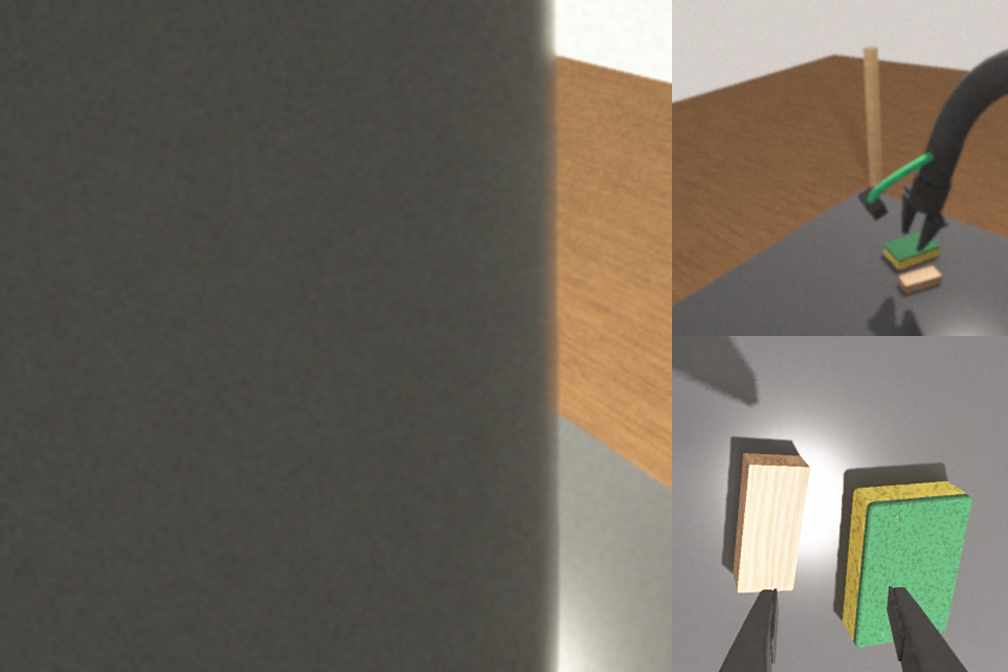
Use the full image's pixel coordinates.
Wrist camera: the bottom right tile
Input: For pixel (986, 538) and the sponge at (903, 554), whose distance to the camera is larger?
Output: Pixel (986, 538) is deeper.
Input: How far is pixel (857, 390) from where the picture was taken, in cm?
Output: Approximately 25.3 centimetres.
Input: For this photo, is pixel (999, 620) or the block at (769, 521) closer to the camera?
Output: The nearer one is the block at (769, 521).
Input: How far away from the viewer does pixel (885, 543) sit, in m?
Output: The depth is 0.269 metres.
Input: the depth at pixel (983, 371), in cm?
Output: It's 27.6 centimetres away.
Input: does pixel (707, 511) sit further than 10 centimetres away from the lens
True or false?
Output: True.
